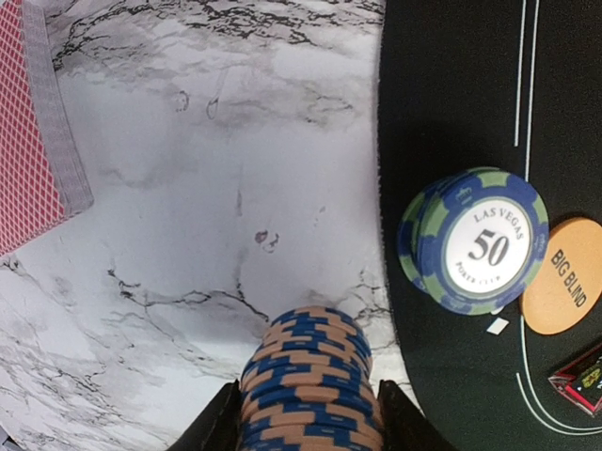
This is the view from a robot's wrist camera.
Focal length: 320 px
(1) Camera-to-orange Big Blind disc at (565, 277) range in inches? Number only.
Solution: 3.6
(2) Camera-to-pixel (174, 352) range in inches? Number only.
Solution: 4.6
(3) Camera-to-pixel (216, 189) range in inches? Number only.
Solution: 3.7
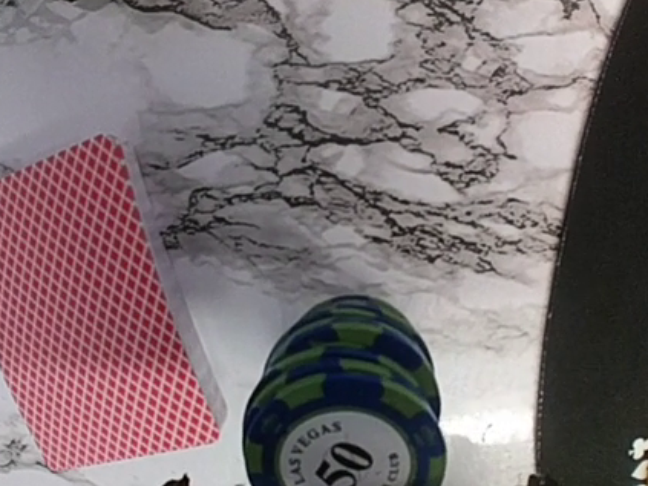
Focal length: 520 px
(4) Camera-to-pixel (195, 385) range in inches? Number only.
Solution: 5.2
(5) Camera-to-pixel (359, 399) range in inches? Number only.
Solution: 3.6
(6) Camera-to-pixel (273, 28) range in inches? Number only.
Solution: 5.3
